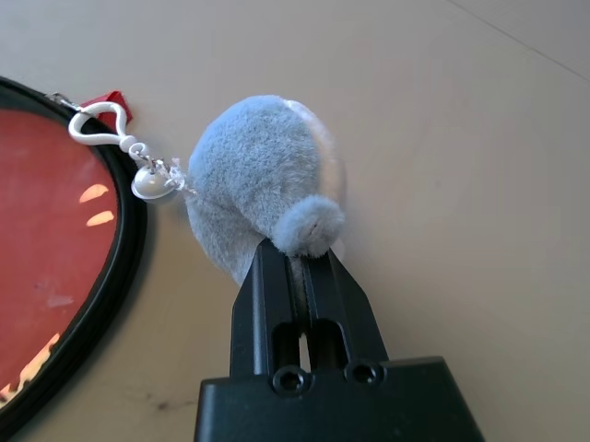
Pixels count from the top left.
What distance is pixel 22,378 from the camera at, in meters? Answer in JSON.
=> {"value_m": 0.159}
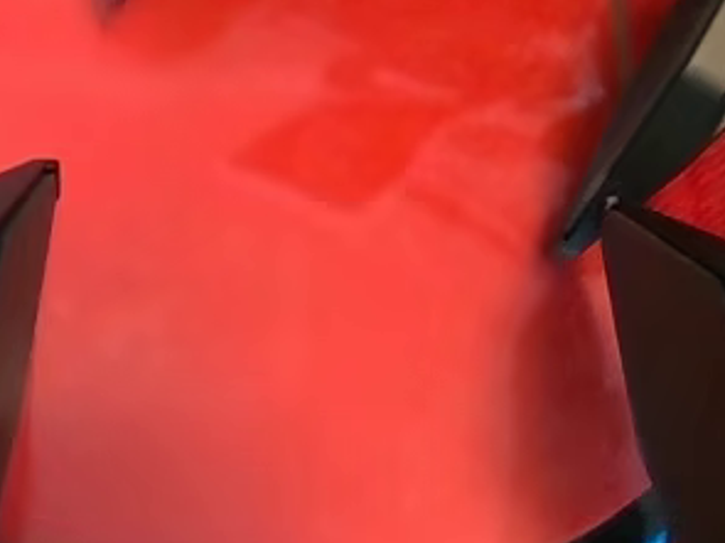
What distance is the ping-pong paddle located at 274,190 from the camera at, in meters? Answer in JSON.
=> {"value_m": 0.154}
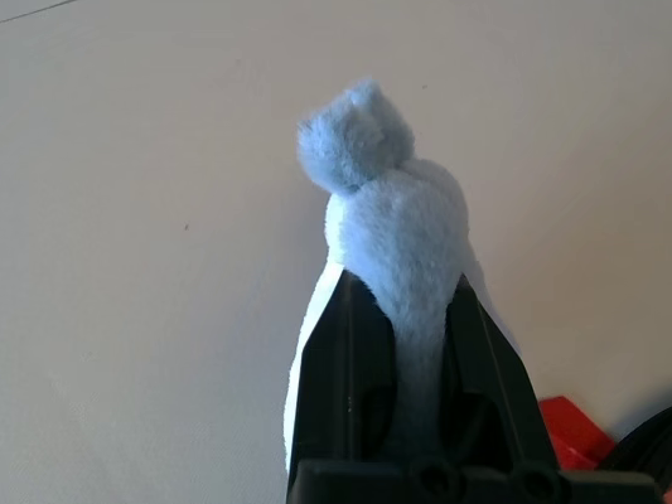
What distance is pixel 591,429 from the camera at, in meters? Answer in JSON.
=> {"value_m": 0.155}
